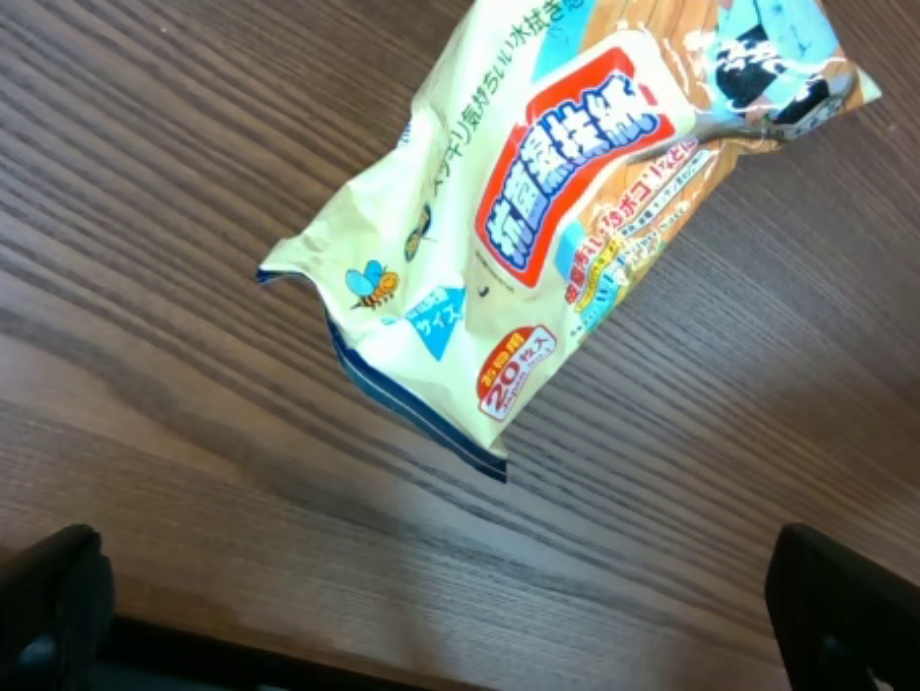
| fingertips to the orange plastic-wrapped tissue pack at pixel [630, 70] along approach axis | 0.150 m |
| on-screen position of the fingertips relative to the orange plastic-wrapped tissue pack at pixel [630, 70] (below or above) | Below |
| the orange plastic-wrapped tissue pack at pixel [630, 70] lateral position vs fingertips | Right by 0.060 m |
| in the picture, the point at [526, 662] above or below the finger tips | Below |
